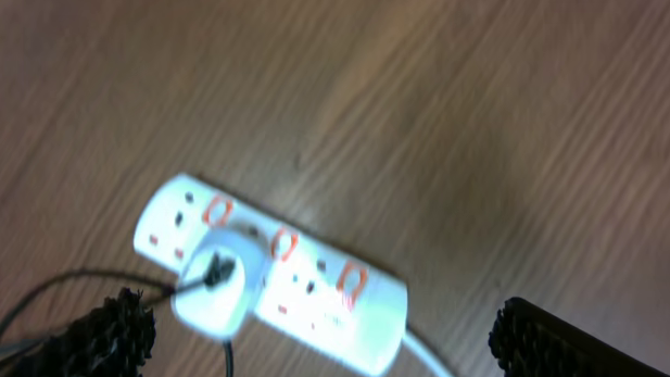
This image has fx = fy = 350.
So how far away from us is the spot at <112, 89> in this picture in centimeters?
That's 29.5 centimeters.
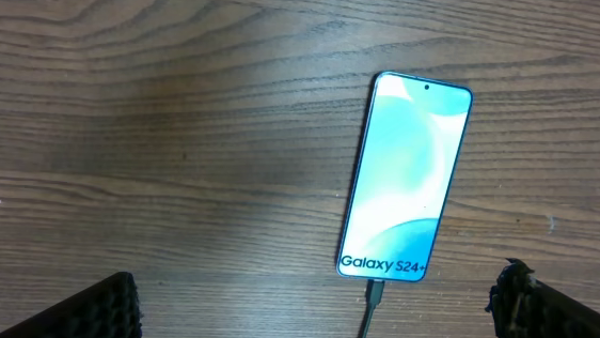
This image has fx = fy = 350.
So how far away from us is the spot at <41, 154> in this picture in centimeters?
That's 23.4 centimeters.
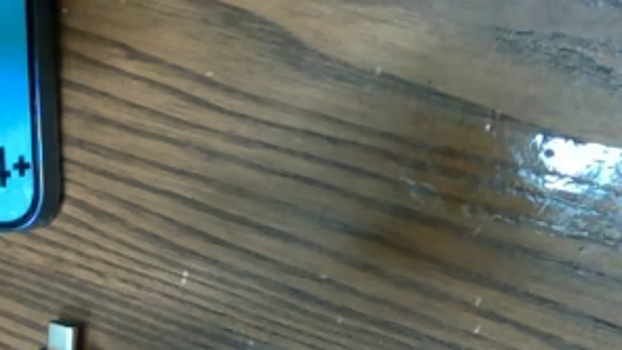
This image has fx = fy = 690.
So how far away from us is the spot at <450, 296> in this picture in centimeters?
That's 13.5 centimeters.
